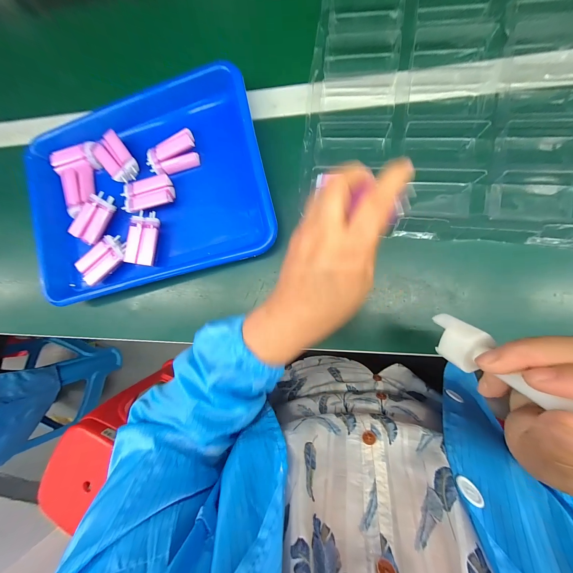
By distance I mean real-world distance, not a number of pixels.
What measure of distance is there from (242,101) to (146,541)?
429 mm

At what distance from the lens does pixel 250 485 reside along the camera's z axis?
20.3 cm

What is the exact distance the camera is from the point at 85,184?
35.0cm

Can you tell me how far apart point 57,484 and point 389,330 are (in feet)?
3.278

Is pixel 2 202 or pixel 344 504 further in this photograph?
pixel 2 202

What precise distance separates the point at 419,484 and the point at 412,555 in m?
0.044

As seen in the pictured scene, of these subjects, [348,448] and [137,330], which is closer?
[348,448]

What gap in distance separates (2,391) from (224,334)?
1.038m

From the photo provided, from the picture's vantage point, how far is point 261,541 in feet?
0.530

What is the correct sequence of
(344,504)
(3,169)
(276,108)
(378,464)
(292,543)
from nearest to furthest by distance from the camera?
(292,543)
(344,504)
(378,464)
(276,108)
(3,169)

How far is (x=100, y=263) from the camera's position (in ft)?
1.064

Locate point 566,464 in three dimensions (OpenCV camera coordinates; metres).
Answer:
(0.128, 0.081, 0.111)

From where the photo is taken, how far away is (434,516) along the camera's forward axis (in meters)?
0.180

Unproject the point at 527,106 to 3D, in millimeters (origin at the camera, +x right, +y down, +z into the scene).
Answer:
(271, -202, 273)

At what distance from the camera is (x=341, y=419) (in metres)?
0.261

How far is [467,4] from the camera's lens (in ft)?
0.960

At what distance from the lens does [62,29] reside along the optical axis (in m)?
1.251

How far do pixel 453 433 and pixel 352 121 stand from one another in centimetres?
36.9

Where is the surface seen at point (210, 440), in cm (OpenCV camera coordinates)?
(-7.4, 15.0, 23.6)

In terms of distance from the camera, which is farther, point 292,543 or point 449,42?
point 449,42

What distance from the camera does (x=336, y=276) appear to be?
176 millimetres

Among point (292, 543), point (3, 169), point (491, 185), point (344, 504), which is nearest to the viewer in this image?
point (292, 543)

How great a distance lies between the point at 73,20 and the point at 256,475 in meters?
2.193
